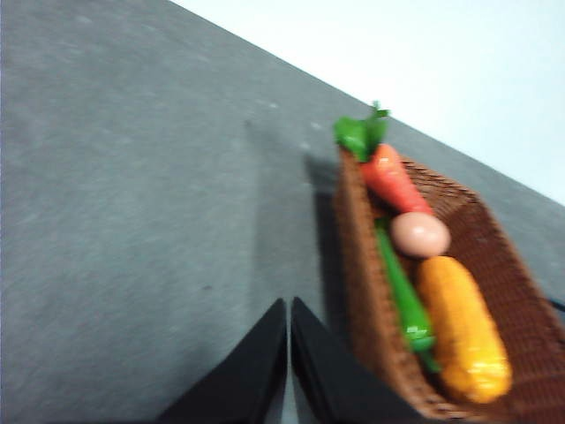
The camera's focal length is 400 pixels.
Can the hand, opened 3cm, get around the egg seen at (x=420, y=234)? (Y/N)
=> N
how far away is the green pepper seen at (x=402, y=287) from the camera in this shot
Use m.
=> I'd estimate 0.302m.
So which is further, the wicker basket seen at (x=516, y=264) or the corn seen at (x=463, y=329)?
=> That's the wicker basket.
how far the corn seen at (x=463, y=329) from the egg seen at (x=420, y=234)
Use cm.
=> Looks like 11.0cm.
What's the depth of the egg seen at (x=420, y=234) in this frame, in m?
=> Roughly 0.373m.
